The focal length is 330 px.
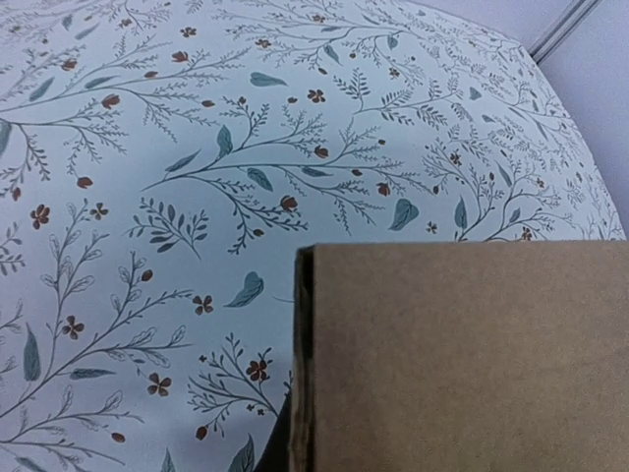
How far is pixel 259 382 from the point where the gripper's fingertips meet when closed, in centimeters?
9.8

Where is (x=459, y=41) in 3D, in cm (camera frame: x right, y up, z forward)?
(21.6, 27.7, 40.5)

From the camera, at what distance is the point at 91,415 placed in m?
0.143

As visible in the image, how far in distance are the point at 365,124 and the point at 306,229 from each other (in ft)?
0.382

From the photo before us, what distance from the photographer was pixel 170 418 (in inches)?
6.17

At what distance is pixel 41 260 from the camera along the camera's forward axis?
0.540 feet

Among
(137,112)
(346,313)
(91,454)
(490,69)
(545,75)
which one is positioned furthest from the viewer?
(545,75)

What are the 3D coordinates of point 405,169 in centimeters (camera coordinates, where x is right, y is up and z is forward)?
(7.8, 5.1, 26.9)

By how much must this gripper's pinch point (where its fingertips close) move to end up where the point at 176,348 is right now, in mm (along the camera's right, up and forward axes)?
(-78, -14, 81)

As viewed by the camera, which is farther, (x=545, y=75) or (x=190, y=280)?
(x=545, y=75)

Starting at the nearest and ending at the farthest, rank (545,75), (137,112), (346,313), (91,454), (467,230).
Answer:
(346,313) → (91,454) → (137,112) → (467,230) → (545,75)

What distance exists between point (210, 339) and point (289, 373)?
5.0cm

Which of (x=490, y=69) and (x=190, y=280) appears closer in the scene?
(x=190, y=280)

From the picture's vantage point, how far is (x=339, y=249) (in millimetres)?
63

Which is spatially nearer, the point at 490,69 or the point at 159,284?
the point at 159,284

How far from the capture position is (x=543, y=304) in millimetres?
56

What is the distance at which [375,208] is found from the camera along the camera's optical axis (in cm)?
24.6

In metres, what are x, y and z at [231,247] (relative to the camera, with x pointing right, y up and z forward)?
(-0.050, -0.010, 0.205)

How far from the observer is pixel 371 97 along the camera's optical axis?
0.293 meters

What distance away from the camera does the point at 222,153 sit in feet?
0.747

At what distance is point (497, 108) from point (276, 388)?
0.398 meters

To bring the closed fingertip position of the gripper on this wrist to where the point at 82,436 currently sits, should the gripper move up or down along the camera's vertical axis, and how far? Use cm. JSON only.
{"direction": "down", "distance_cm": 6.5}

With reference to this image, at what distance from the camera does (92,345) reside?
158 mm

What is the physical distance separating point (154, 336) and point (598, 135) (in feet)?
2.357

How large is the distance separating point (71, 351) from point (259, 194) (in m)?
0.159

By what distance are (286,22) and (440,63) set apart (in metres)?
0.194

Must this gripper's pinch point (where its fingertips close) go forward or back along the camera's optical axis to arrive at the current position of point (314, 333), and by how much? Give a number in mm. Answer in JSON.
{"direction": "back", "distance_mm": 39}
